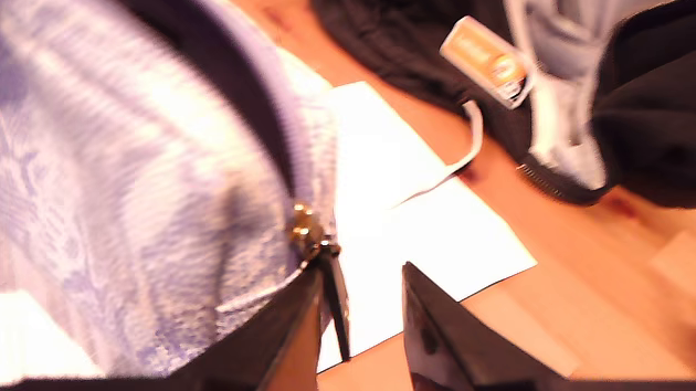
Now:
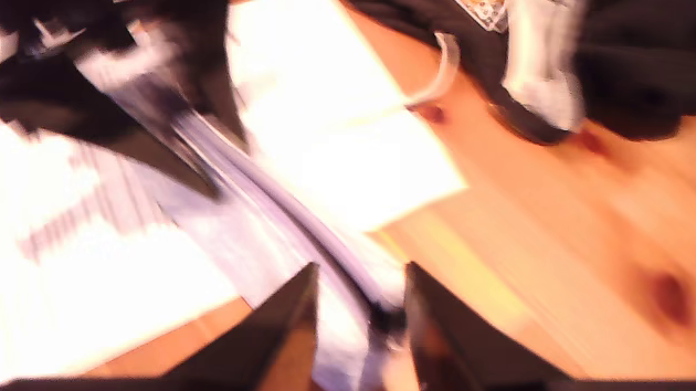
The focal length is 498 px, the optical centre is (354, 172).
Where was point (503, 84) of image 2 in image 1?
[531, 151]
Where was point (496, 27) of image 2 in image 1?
[519, 105]
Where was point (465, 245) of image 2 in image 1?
[503, 294]
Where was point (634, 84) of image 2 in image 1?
[661, 144]
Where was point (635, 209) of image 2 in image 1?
[675, 270]
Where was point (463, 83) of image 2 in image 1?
[491, 149]
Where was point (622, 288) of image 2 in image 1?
[672, 346]
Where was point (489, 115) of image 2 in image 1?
[520, 178]
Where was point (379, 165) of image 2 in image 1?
[411, 213]
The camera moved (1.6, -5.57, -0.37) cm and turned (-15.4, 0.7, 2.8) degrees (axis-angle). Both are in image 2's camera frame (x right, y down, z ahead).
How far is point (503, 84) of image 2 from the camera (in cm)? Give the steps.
Same point in image 1: (531, 151)
Lens distortion: small
With the camera's turn undone = (531, 151) rotated by (15.4, -0.7, -2.8) degrees = (528, 3)
Shift in y = 3 - 84 = -81 px
Pixels from centre = 3 - 172 = -169 px
Depth = (focal length · move down - pixels from centre · move ahead) / shift = (498 · (-5.57) - (-169) · (-0.37)) / (-81) = (-2773.86 - 62.53) / (-81) = -2836.39 / (-81) = 35.0 cm
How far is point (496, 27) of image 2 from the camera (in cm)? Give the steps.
Same point in image 1: (519, 105)
Lens distortion: small
With the camera's turn undone = (519, 105) rotated by (15.4, -0.7, -2.8) degrees = (518, -48)
Shift in y = -48 - 27 = -75 px
Pixels from centre = -48 - 172 = -220 px
Depth = (focal length · move down - pixels from centre · move ahead) / shift = (498 · (-5.57) - (-220) · (-0.37)) / (-75) = (-2773.86 - 81.4) / (-75) = -2855.26 / (-75) = 38.1 cm
